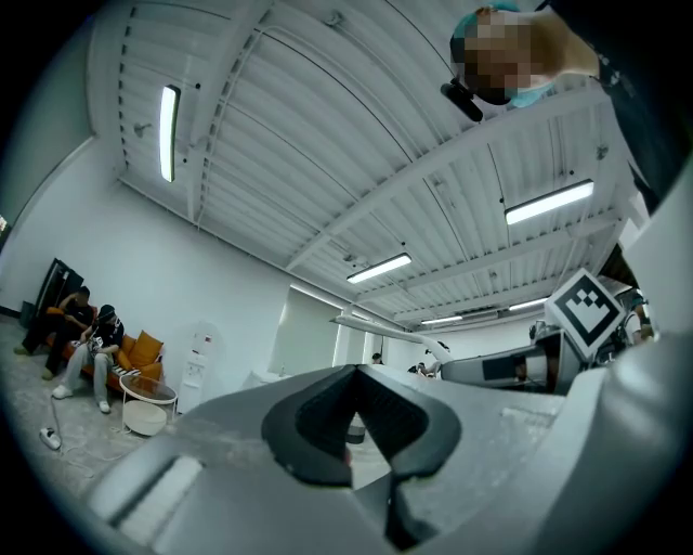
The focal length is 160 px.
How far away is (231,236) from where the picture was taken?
2352 mm

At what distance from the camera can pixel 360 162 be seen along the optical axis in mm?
1346

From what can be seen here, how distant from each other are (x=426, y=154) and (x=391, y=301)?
345.6 centimetres

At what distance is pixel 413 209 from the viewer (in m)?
1.740

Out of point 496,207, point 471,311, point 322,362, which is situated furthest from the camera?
point 471,311

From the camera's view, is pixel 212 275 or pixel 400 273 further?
pixel 400 273

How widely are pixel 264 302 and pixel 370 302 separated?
8.821 feet

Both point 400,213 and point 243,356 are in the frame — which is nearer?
point 400,213

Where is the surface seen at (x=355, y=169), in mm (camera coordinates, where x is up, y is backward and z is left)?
(1106, -1422, -47)

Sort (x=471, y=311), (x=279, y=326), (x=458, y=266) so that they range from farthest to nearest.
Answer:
(x=471, y=311)
(x=279, y=326)
(x=458, y=266)

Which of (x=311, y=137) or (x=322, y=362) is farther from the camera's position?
(x=322, y=362)

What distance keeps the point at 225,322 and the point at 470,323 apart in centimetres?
548.7

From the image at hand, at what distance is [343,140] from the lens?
1.172 meters

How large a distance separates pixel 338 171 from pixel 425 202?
991 mm

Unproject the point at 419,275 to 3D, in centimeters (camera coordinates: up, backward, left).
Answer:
(11.2, -295.6, -130.2)

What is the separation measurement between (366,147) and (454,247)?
181.4cm

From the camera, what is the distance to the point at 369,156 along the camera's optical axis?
128.6cm

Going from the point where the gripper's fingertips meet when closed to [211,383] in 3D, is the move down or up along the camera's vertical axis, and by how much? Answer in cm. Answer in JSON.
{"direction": "down", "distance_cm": 142.9}

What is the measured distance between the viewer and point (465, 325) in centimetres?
386.0

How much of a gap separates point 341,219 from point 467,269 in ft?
6.902

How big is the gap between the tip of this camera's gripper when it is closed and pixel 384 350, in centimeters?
517.0

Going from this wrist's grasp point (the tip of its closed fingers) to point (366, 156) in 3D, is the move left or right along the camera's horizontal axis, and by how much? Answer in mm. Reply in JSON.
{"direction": "right", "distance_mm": 136}

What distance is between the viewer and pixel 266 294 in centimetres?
276.6

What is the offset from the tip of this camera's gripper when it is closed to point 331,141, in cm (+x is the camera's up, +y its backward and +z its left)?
(130.9, -107.8, 17.8)

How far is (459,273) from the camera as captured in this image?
7.837ft

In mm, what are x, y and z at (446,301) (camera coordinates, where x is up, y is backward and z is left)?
(-509, -3772, -2421)

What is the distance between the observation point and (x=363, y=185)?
5.157ft
